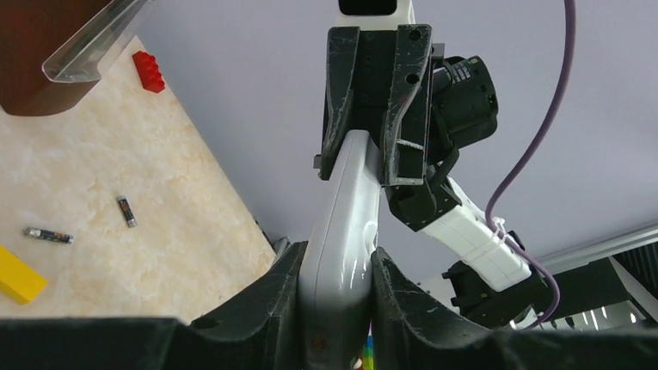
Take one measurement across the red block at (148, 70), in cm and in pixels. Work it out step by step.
Real span ~ 7.3 cm
Opposite edges: (141, 51), (156, 92)
Span in pixels = sqrt((156 - 141)**2 + (92 - 51)**2) = 44 px
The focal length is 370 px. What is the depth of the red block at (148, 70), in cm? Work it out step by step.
Distance from the camera = focal length * real span / span in pixels = 370 * 7.3 / 44 = 61.4 cm
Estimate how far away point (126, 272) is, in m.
0.458
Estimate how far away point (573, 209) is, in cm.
78.2
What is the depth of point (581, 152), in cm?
72.9
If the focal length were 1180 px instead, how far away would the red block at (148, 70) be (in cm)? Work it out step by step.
Distance from the camera = focal length * real span / span in pixels = 1180 * 7.3 / 44 = 195.8 cm
